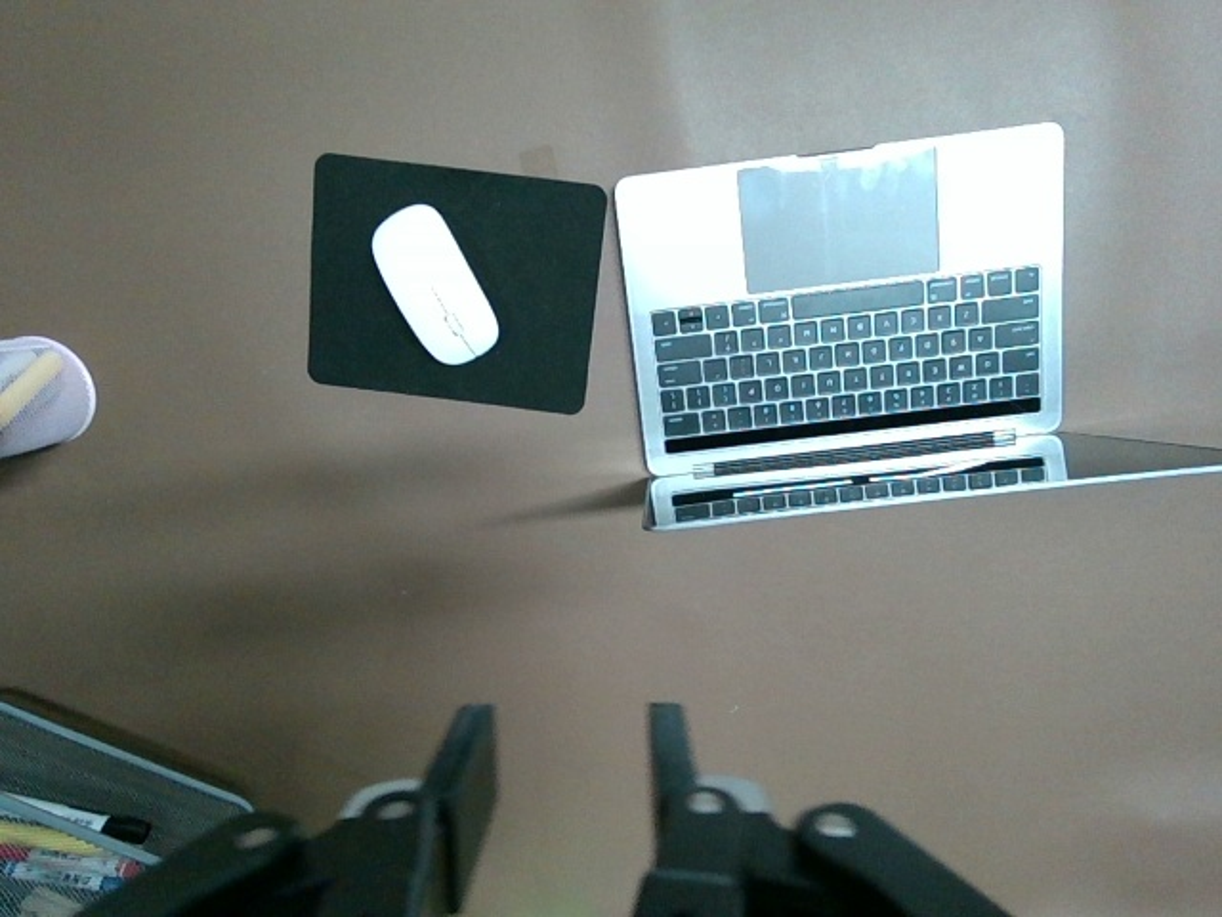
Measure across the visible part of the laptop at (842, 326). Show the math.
Real size ≈ 30.4 cm
Edge pixels: (632, 349), (1061, 304)
Apparent size = √((1061 - 632)² + (349 - 304)²) = 431 px
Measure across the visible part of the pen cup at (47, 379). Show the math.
Real size ≈ 7.8 cm
Edge pixels: (47, 339), (47, 446)
Apparent size = 446 - 339 = 107 px
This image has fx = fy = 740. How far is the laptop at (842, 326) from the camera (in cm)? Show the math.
Distance from the camera = focal length · real size / apparent size = 740 · 30.4 / 431 = 52.2 cm
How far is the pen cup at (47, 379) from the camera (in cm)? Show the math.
Distance from the camera = focal length · real size / apparent size = 740 · 7.8 / 107 = 53.9 cm
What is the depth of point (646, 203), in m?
0.509
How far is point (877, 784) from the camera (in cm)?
60.6
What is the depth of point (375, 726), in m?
0.606
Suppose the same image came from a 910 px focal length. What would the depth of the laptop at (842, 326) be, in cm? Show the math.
Distance from the camera = focal length · real size / apparent size = 910 · 30.4 / 431 = 64.2 cm
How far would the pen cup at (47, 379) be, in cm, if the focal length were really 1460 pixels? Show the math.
Distance from the camera = focal length · real size / apparent size = 1460 · 7.8 / 107 = 106.4 cm
